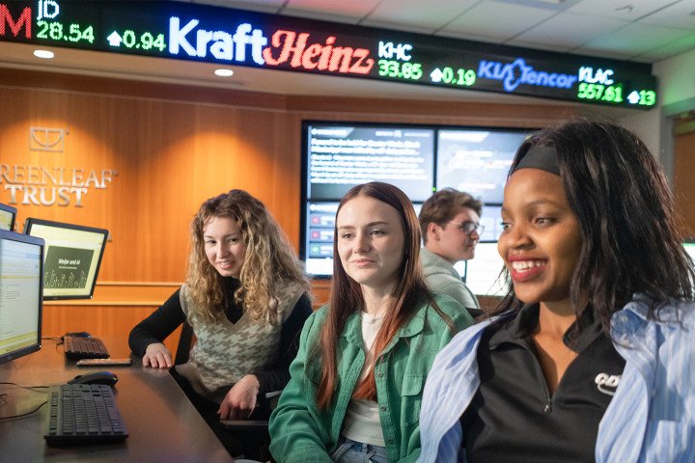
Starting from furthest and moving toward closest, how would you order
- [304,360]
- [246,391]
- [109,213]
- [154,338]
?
1. [109,213]
2. [154,338]
3. [246,391]
4. [304,360]

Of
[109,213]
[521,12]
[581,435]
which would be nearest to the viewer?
[581,435]

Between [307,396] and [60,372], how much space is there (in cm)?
97

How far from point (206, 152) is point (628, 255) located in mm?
4532

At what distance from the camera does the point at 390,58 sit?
433 centimetres

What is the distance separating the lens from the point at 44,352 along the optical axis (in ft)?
9.29

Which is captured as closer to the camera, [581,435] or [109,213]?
[581,435]

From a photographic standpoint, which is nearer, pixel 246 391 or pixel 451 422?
pixel 451 422

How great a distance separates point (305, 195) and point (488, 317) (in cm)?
416

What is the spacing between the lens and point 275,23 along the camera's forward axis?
4.13 metres

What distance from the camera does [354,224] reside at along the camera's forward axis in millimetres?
1949

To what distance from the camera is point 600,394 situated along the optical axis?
1.12 meters

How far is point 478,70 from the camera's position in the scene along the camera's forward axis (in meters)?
4.55

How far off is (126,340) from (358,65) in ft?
6.96

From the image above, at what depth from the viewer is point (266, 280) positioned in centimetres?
269

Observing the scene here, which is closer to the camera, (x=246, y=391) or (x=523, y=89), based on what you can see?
(x=246, y=391)

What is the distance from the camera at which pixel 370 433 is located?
1.79 m

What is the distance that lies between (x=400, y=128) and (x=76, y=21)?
9.07 ft

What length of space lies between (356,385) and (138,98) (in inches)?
156

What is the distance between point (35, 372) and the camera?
231 centimetres

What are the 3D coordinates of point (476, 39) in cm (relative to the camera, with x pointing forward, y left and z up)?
(486, -91, 136)

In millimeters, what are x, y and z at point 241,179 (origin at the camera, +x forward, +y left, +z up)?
(5422, 834, 407)

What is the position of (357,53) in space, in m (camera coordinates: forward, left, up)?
(4.23, -0.06, 1.10)
